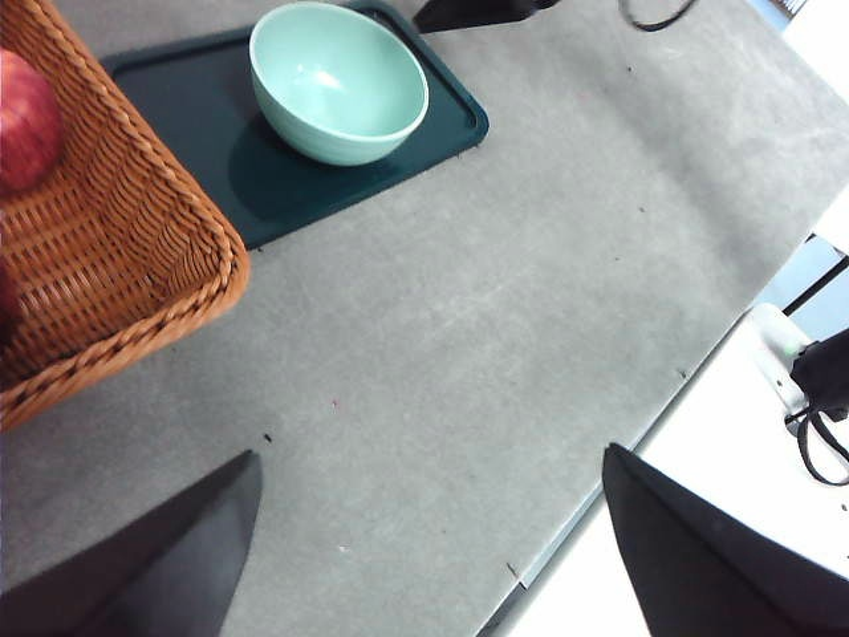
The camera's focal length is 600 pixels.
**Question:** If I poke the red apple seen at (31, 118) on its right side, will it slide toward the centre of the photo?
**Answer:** no

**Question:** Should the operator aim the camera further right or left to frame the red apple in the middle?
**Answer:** left

